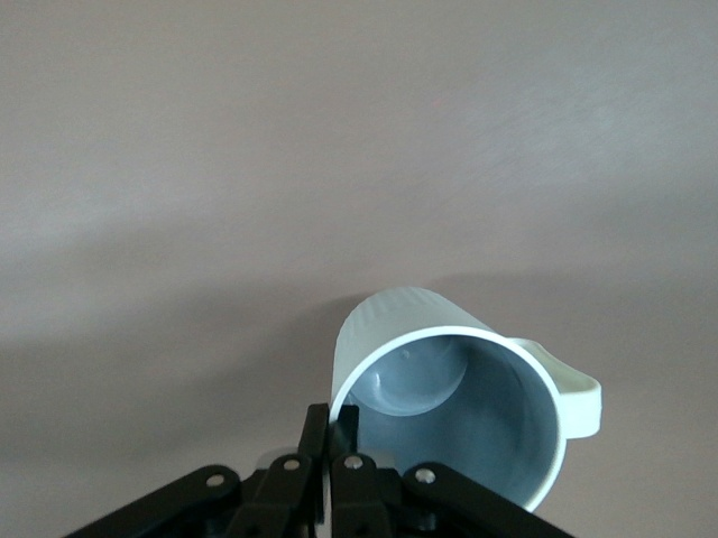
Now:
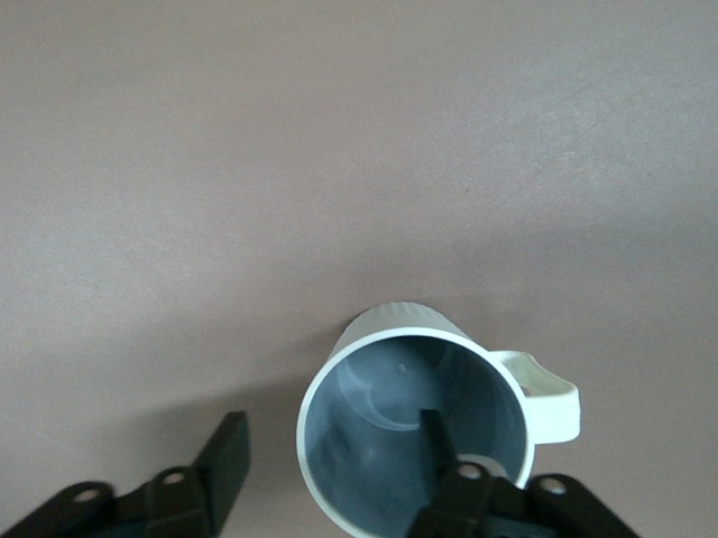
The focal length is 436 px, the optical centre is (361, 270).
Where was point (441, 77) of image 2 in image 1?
[312, 163]
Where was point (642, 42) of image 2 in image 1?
[477, 138]
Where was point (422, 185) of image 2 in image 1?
[296, 251]
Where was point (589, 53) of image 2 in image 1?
[433, 146]
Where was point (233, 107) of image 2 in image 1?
[147, 184]
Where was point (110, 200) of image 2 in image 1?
[53, 255]
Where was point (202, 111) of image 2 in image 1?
[122, 187]
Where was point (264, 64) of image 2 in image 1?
[170, 150]
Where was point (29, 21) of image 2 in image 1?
out of view
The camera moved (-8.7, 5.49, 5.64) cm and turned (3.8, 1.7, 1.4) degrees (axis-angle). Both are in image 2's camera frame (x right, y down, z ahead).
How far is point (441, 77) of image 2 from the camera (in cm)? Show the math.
In image 1: (312, 163)
Lens distortion: small
Without the rotation = (312, 163) rotated by (-3.8, -1.7, -1.4) degrees = (297, 194)
Shift in x = 297 − 441 = -144 px
Pixels from centre = 297 − 361 = -64 px
Depth = (focal length × move right − pixels from centre × move ahead) / shift = (436 × (-8.7) − (-64) × 5.64) / (-144) = (-3793.2 − (-360.96)) / (-144) = -3432.24 / (-144) = 23.8 cm
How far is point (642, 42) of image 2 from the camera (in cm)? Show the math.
In image 1: (477, 138)
Lens distortion: small
Without the rotation = (477, 138) rotated by (-3.8, -1.7, -1.4) degrees = (459, 167)
Shift in x = 459 − 642 = -183 px
Pixels from centre = 459 − 361 = 98 px
Depth = (focal length × move right − pixels from centre × move ahead) / shift = (436 × (-8.7) − 98 × 5.64) / (-183) = (-3793.2 − 552.72) / (-183) = -4345.92 / (-183) = 23.7 cm
